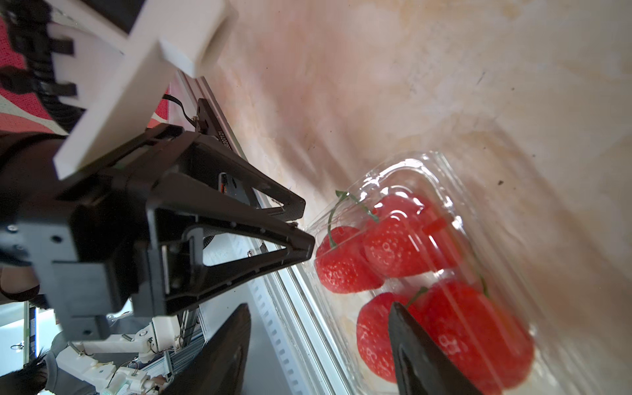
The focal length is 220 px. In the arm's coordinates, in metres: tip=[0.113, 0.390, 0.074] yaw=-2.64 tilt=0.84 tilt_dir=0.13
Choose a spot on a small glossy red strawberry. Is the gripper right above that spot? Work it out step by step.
Small glossy red strawberry: pixel (372, 329)
Where the gripper would land: (368, 283)
Gap right in the picture ≈ 0.009 m
Gap up in the picture ≈ -0.017 m
Picture right, in the arm's axes = (cos(yaw), sin(yaw)) = (cos(-2.64), sin(-2.64)) = (-0.877, -0.481)
Picture up, in the arm's axes = (-sin(yaw), cos(yaw)) = (0.481, -0.877)
Move = gap right · picture right + gap up · picture up = 0.009 · (-0.877, -0.481) + (-0.017) · (0.481, -0.877) = (-0.016, 0.011) m
Target = tip + move = (0.113, 0.390) + (-0.016, 0.011) = (0.097, 0.401) m
Distance to move = √((-0.016)² + 0.011²) = 0.019 m
Lined up (within 0.02 m)? 0.019 < 0.02, so yes
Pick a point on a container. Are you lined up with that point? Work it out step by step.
Container: pixel (422, 243)
Where the gripper would land: (368, 283)
Gap right in the picture ≈ 0.024 m
Gap up in the picture ≈ 0.028 m
Picture right, in the arm's axes = (cos(yaw), sin(yaw)) = (cos(-2.64), sin(-2.64)) = (-0.877, -0.481)
Picture up, in the arm's axes = (-sin(yaw), cos(yaw)) = (0.481, -0.877)
Move = gap right · picture right + gap up · picture up = 0.024 · (-0.877, -0.481) + 0.028 · (0.481, -0.877) = (-0.008, -0.036) m
Target = tip + move = (0.113, 0.390) + (-0.008, -0.036) = (0.105, 0.354) m
Distance to move = √((-0.008)² + (-0.036)²) = 0.037 m
Lined up (within 0.02 m)? 0.037 ≥ 0.02, so no
